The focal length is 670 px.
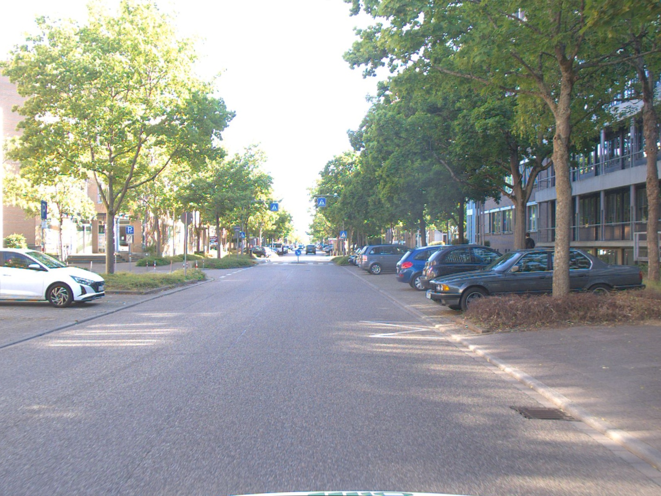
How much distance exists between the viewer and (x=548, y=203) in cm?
5215

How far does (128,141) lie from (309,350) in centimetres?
1498

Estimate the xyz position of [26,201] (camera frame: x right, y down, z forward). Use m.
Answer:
(-19.45, -2.86, 42.48)

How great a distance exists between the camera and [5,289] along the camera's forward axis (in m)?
17.2

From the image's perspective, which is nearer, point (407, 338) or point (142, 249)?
point (407, 338)

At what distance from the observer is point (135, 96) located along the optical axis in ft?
88.8

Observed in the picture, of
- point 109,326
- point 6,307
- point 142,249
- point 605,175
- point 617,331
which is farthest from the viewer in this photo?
point 142,249

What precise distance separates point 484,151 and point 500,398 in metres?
26.4

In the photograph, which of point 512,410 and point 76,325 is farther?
point 76,325

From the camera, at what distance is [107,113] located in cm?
2220

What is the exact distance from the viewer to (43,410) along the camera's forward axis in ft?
20.9

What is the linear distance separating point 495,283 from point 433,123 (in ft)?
61.1

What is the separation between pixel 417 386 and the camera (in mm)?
7500

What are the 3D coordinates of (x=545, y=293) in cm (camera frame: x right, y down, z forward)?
(477, 96, 1485)

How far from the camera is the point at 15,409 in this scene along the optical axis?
642cm

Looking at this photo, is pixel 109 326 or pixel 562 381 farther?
pixel 109 326

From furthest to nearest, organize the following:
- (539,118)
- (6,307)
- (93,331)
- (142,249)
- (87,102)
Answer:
(142,249) → (87,102) → (539,118) → (6,307) → (93,331)

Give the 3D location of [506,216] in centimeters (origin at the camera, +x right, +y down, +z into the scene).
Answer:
(1685, -286, 6387)

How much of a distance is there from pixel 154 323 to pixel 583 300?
28.0 feet

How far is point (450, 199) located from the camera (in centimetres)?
4282

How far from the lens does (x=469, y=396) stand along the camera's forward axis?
7065 millimetres

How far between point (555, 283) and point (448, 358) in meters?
4.44

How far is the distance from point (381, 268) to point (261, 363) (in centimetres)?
2924
